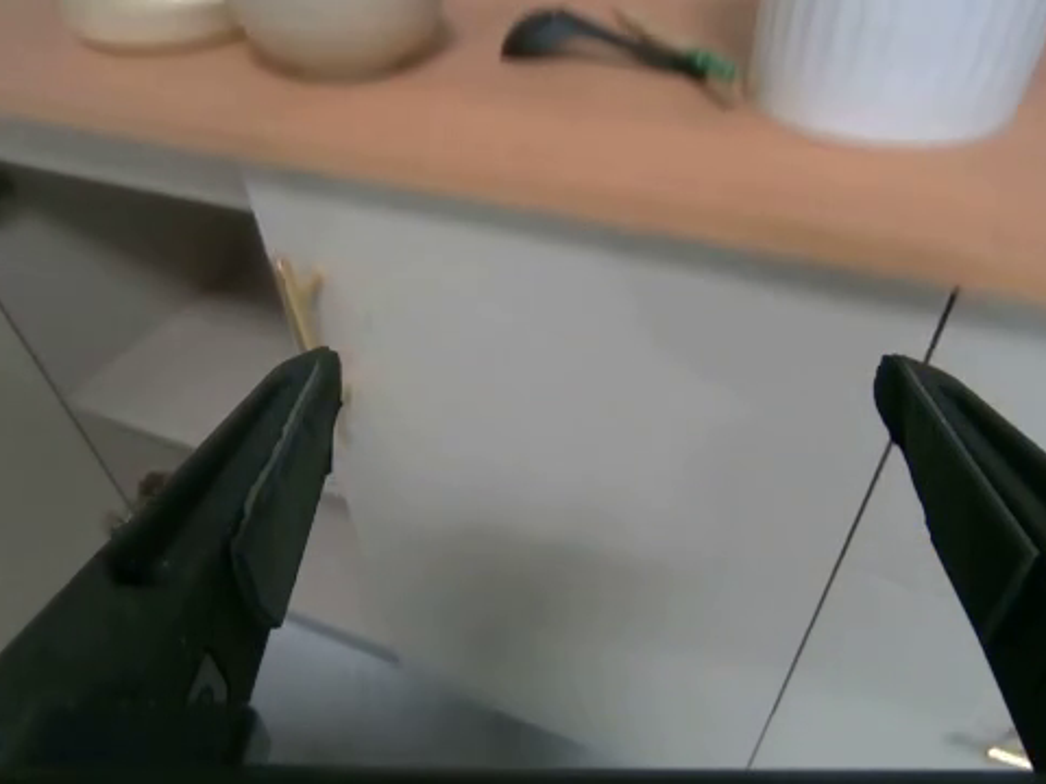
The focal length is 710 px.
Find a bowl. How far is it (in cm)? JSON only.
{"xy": [343, 40], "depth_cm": 39.9}
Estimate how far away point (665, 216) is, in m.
0.323
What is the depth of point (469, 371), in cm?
46.7
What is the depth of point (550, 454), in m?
0.493
